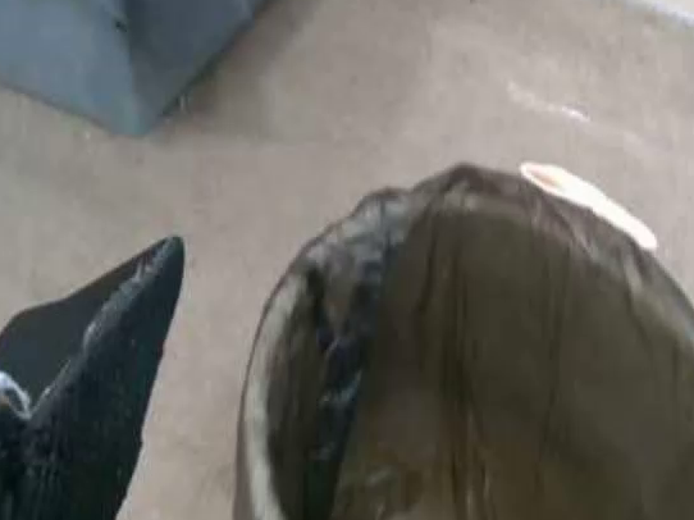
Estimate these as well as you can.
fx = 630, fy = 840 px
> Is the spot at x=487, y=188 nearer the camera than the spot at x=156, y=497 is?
Yes.
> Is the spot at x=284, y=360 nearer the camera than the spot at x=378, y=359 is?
Yes.
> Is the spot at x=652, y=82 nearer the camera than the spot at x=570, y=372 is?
No.
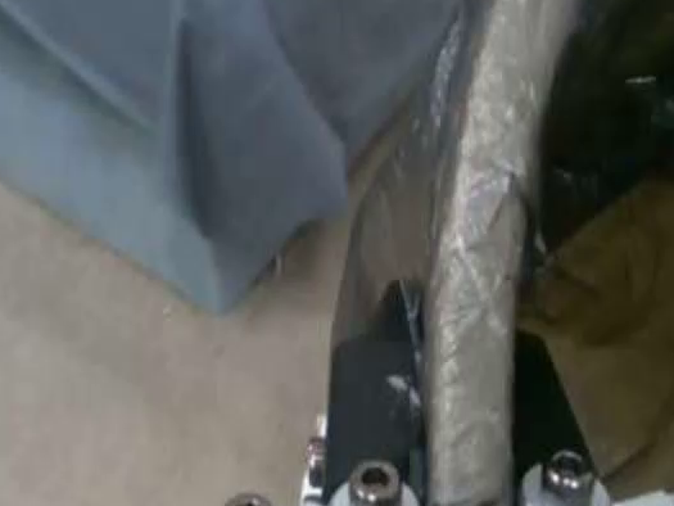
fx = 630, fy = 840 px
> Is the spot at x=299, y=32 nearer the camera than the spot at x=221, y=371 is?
Yes.
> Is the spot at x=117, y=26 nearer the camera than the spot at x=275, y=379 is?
Yes.
